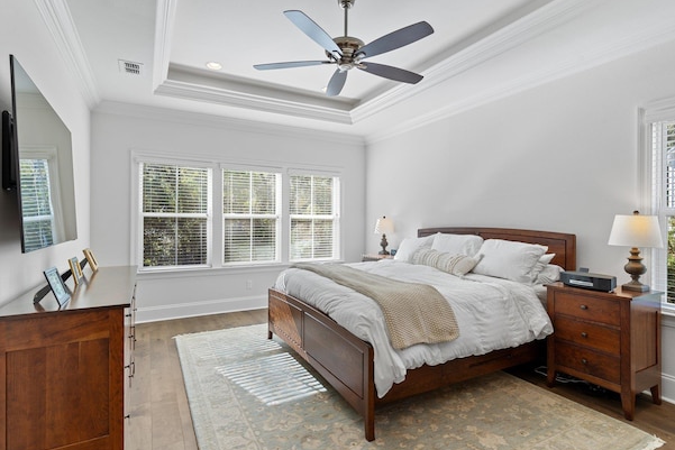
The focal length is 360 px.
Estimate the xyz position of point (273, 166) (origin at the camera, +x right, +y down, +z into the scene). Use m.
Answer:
(-0.97, -0.88, 5.52)

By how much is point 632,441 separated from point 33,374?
310 cm

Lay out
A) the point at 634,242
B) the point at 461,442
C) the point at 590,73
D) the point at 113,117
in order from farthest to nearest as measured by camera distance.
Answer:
the point at 113,117 > the point at 590,73 > the point at 634,242 > the point at 461,442

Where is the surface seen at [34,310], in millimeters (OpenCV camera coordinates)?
(-1245, 351, 1502)

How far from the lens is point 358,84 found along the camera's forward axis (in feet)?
14.7

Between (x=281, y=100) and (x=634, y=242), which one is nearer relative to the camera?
(x=634, y=242)

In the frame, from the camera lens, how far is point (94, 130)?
447cm

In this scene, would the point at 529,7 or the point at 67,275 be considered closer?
the point at 67,275

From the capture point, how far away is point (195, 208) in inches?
198

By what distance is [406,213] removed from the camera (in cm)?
544

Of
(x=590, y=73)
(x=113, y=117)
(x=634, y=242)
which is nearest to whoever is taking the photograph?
(x=634, y=242)

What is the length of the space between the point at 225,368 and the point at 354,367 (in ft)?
4.79

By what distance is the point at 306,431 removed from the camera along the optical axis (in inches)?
88.1

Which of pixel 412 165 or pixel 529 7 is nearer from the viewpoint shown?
pixel 529 7

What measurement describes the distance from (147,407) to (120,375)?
1.18 m

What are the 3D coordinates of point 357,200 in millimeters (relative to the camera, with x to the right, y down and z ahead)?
(353, -430, 6325)

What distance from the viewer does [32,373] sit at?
146 centimetres

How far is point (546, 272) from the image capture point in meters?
3.23

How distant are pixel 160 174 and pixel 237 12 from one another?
2641 mm

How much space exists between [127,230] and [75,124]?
4.97ft

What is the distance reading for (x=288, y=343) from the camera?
134 inches

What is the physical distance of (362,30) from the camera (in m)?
3.26

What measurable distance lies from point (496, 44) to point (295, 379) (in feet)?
10.7
